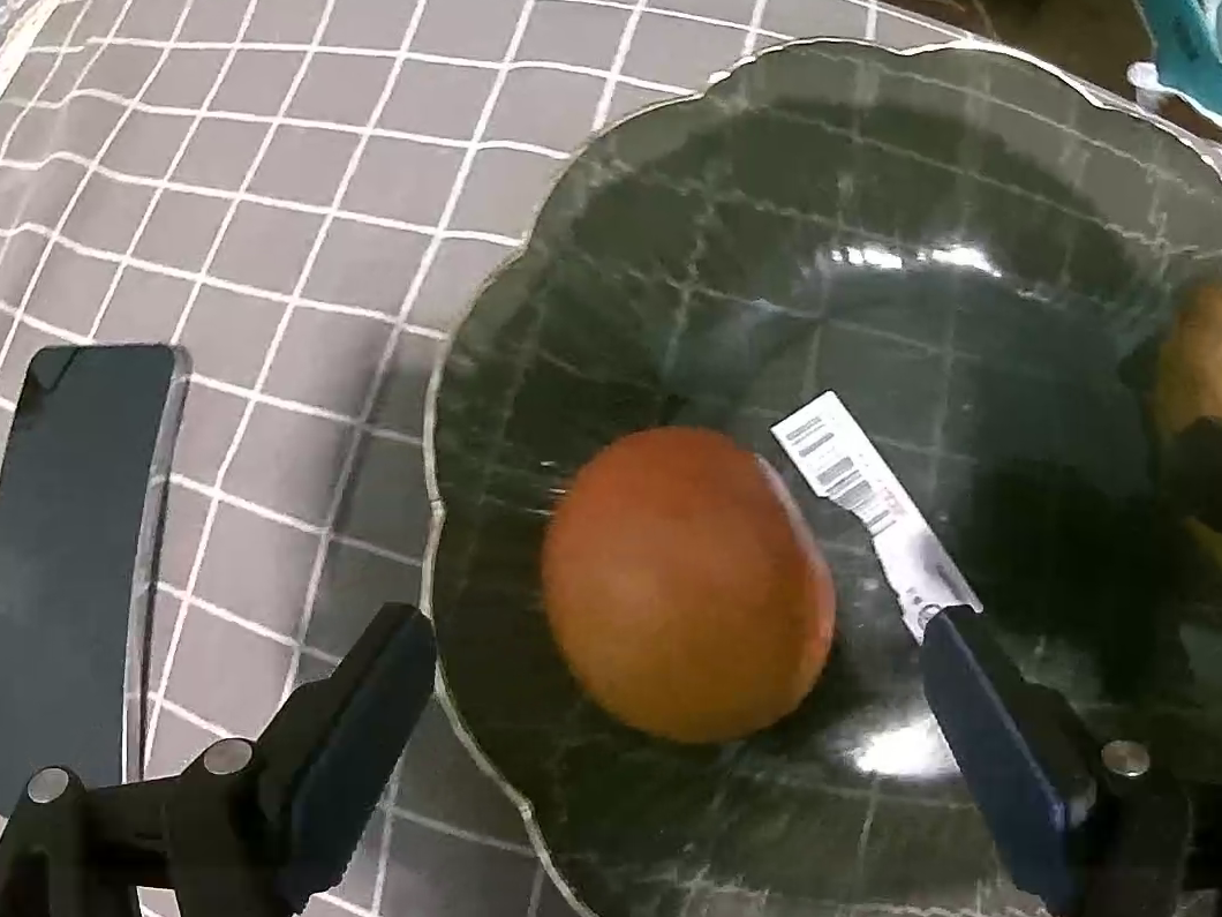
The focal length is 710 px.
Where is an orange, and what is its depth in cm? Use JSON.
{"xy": [692, 581], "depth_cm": 11.7}
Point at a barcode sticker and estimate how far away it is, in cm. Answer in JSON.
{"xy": [853, 471], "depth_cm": 18.4}
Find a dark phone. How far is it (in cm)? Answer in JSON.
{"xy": [75, 564], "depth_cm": 15.1}
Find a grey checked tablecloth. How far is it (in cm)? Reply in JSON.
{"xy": [242, 159], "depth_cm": 20.5}
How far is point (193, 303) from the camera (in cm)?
19.1
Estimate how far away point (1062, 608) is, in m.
0.172
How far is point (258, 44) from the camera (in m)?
0.211
